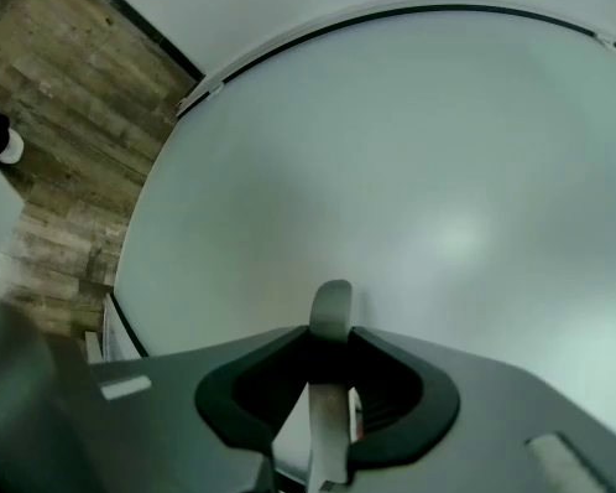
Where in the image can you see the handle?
(329, 420)

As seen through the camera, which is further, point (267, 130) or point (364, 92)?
point (267, 130)

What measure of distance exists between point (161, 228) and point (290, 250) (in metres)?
0.307

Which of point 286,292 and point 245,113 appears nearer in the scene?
point 286,292

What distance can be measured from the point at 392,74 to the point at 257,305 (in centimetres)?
35.0

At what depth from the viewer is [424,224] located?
5.13 inches

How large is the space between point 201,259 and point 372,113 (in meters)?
0.281

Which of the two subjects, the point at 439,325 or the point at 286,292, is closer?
the point at 439,325

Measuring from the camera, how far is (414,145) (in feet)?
0.498

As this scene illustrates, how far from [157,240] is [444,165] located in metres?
0.451

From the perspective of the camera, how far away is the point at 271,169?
221 mm

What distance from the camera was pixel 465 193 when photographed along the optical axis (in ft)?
0.396

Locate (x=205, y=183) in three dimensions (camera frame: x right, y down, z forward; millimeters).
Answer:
(-169, -100, 283)

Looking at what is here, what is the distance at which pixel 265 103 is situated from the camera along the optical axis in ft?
0.969

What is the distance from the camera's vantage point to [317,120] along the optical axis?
0.715 feet

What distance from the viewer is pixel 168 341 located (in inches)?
8.56

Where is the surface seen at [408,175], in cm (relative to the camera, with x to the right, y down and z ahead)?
(9.0, -6.4, 14.7)

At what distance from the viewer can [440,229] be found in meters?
0.124
